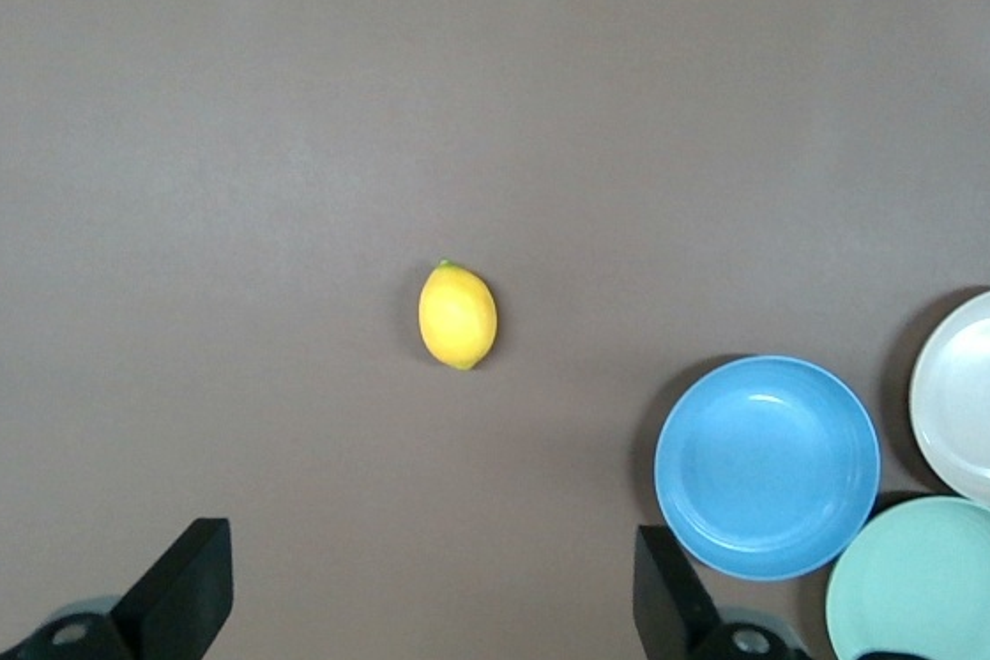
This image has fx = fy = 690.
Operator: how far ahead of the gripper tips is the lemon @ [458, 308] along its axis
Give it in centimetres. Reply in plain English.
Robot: The gripper's remaining advance to be level with the lemon @ [458, 308] is 39.5cm.
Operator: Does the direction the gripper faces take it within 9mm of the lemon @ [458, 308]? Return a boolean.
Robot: False
